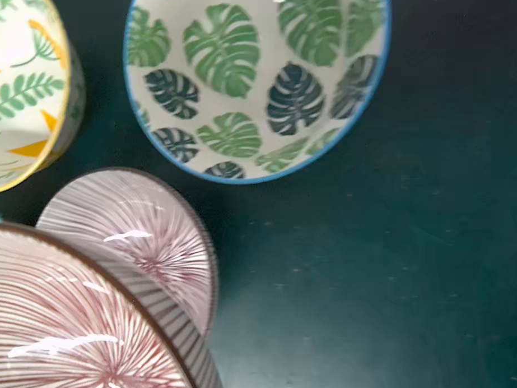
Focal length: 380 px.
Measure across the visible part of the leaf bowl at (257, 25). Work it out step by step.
True span ~ 12.5 cm
Opposite edges: (124, 44), (388, 44)
Apparent span = 388 - 124 = 264 px
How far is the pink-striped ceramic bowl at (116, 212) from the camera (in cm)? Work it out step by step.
True span ~ 9.1 cm
Opposite edges: (68, 184), (217, 280)
Apparent span = sqrt((217 - 68)**2 + (280 - 184)**2) = 177 px
Depth = focal length * true span / apparent span = 380 * 9.1 / 177 = 19.5 cm
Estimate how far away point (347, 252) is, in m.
0.219
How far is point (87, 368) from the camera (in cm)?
13.1
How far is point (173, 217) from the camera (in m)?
0.186
